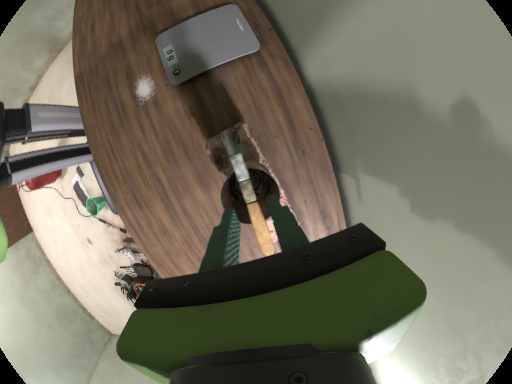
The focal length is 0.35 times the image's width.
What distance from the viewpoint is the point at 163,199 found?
0.415 meters

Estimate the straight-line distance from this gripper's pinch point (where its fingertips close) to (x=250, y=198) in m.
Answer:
0.031

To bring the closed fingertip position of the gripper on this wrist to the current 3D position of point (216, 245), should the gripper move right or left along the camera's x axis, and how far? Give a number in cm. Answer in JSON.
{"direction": "left", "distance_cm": 2.3}

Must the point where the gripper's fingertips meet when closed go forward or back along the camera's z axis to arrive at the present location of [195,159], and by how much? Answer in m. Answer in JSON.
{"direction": "forward", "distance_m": 0.208}

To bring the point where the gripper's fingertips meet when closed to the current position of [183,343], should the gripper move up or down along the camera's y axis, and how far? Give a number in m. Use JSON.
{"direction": "down", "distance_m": 0.025}

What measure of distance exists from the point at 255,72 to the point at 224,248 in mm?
384

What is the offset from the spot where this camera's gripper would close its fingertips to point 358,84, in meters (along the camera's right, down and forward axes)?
(0.153, -0.178, 0.017)

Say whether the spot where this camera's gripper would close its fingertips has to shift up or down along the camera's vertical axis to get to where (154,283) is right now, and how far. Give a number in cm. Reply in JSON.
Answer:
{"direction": "down", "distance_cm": 2.5}

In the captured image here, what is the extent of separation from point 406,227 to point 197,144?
0.440 meters

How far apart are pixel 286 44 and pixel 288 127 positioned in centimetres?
22.1

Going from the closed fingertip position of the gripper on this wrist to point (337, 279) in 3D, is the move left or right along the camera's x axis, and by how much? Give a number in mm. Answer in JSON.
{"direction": "right", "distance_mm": 29}

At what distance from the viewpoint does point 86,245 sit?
4.285ft

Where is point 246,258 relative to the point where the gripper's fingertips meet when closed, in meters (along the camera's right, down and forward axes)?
(-0.023, 0.162, 0.289)

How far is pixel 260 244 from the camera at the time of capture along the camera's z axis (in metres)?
0.233

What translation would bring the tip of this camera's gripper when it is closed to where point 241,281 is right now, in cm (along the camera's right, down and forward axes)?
(-0.2, 1.3, -12.2)

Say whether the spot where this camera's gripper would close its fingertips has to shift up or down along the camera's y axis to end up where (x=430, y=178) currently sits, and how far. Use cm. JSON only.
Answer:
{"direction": "up", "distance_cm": 3.6}

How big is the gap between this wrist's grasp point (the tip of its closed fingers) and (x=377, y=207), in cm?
25.9

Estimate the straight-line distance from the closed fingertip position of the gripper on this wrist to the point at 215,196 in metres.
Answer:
0.253

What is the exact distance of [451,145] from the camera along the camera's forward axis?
3.77 inches

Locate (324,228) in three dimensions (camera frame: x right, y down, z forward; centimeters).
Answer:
(18.7, 9.9, 46.1)
